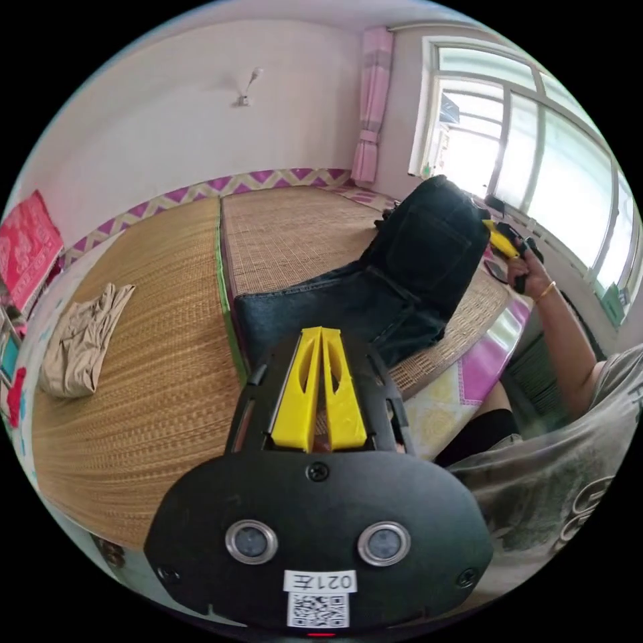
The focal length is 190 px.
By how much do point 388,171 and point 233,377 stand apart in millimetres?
3219

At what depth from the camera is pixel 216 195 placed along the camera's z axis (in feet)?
6.60

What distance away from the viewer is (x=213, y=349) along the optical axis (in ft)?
1.52

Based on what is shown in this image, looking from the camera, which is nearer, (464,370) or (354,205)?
(464,370)

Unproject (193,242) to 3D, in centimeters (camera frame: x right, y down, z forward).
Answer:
(-81.4, -52.1, 93.1)

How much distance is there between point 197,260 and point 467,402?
3.996ft

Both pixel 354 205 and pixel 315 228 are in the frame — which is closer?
pixel 315 228

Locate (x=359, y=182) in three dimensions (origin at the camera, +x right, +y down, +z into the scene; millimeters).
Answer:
(586, -2467, 2661)

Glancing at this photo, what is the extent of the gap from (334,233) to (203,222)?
1090 mm

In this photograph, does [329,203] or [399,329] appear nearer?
[399,329]

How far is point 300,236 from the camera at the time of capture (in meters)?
1.01

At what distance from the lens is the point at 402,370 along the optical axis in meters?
0.48

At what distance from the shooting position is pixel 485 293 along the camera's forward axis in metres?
0.80

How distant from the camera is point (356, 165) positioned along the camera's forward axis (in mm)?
2285

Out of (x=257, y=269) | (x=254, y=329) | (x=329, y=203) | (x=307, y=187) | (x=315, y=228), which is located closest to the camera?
(x=254, y=329)

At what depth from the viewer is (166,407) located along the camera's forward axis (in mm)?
335

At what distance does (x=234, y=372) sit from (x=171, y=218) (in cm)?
209.4

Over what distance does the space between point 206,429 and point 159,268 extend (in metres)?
0.90

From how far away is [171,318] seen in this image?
0.52m

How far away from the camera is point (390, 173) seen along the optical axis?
7.105 feet

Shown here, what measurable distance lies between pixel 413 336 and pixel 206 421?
57.8 cm

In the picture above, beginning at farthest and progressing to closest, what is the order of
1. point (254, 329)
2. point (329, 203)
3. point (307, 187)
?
1. point (307, 187)
2. point (329, 203)
3. point (254, 329)

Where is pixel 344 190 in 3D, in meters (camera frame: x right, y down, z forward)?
(0.285, -1.990, 2.346)
